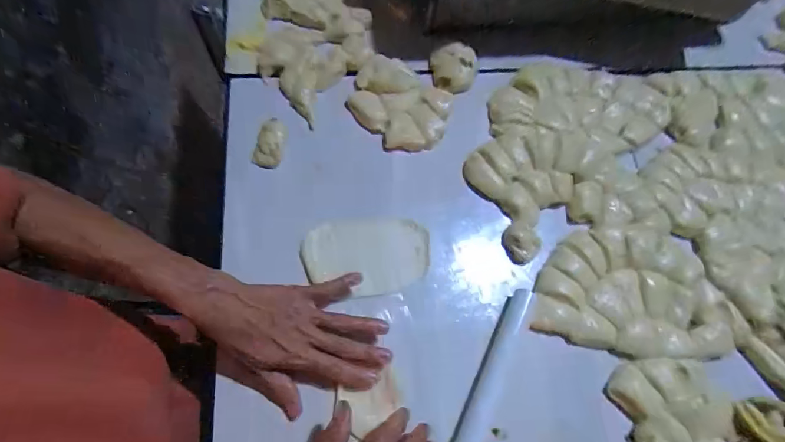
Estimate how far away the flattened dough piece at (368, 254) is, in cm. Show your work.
Edge pixels: (301, 260), (430, 253)
Actual size ≈ 14.2 cm
Size in pixels = √((430 − 301)² + (260 − 253)²) = 129 px
Focal length ≈ 410 px
Depth = focal length × actual size ÷ size in pixels = 410 × 14.2 ÷ 129 = 45.1 cm
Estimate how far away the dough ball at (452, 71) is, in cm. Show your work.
Edge pixels: (452, 42), (452, 94)
Actual size ≈ 6.6 cm
Size in pixels = 94 − 42 = 52 px
Depth = focal length × actual size ÷ size in pixels = 410 × 6.6 ÷ 52 = 52.0 cm
